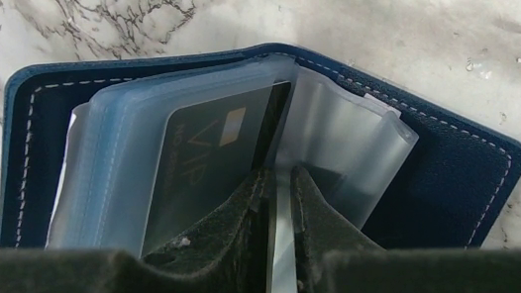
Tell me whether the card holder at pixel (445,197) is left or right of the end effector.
right
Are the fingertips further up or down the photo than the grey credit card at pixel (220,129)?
down
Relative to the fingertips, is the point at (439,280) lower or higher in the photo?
lower
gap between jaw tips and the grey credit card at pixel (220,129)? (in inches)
approx. 1.6 inches
